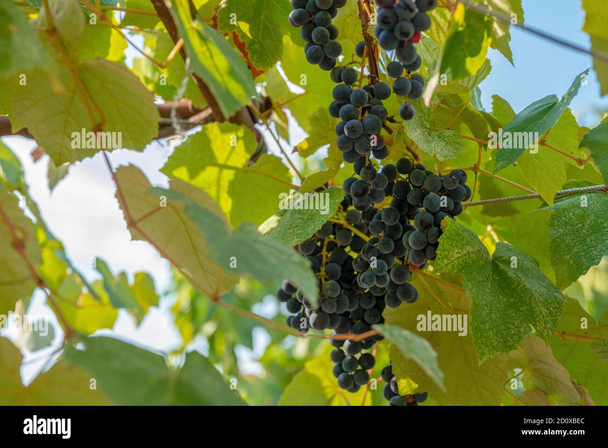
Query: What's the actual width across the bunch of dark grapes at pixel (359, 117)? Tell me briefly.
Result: Maybe 4.7 cm.
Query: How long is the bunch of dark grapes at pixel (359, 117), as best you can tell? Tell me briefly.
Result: About 8.1 cm.
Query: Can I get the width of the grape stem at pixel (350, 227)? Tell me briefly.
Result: Something like 0.4 cm.
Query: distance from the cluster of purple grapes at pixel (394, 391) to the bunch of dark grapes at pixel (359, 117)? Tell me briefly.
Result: Around 27.2 cm.
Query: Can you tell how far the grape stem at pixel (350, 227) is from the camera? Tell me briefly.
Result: It's roughly 75.5 cm from the lens.
